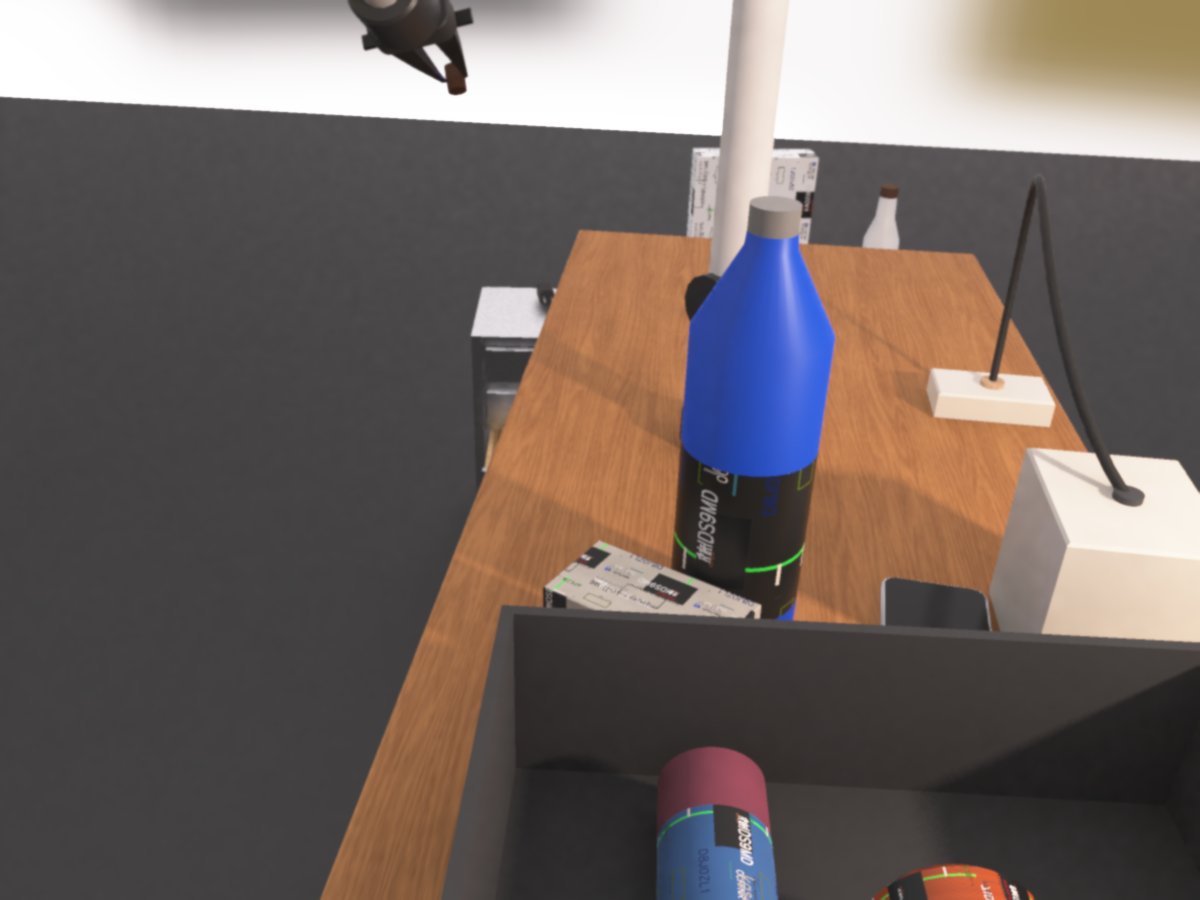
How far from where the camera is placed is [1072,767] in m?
0.626

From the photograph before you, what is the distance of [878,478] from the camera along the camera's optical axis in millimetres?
960

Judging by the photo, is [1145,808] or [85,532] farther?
[85,532]

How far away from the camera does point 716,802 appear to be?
0.552 meters

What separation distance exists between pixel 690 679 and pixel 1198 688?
27.8cm

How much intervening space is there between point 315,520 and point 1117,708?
1.673 m

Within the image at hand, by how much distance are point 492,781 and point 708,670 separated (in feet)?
0.463

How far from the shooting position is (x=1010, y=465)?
3.239ft

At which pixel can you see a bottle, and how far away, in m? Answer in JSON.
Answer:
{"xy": [753, 417], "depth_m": 0.636}

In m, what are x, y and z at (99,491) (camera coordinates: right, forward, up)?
(-0.985, 2.121, -0.082)

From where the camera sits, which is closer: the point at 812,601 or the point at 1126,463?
the point at 1126,463

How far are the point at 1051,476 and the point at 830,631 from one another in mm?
234

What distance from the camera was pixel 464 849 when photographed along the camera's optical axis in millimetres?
453

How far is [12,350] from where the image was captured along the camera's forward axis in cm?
266.5

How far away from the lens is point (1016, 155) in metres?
4.624

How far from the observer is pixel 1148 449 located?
2391 mm

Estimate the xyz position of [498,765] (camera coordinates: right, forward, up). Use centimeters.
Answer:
(-5.2, 55.3, -16.2)

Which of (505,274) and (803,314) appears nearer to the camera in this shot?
(803,314)
